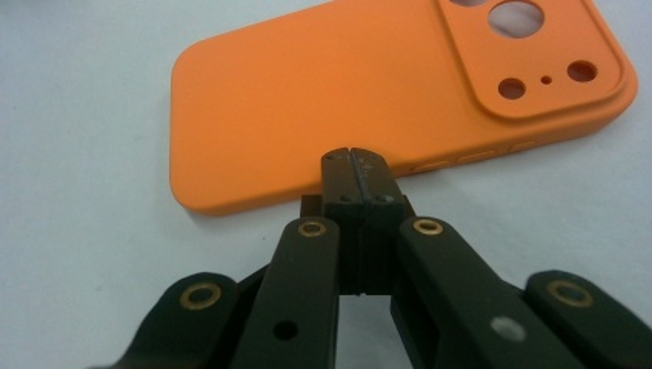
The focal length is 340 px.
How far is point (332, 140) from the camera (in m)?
0.100
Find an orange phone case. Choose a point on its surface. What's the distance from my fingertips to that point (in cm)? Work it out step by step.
Where the fingertips would meet: pixel (351, 203), depth ≈ 11.2 cm
Orange phone case: pixel (322, 99), depth ≈ 10.5 cm
Ahead = object depth - fingertip depth = 10.5 - 11.2 = -0.7 cm
Right of the fingertips ≈ -1.0 cm
Down from the fingertips ≈ -3.3 cm
Distance = √(ahead² + right² + down²) = √((-0.7)² + (-1.0)² + (-3.3)²) = 3.5 cm
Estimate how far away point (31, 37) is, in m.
0.182
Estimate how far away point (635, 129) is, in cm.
10.2
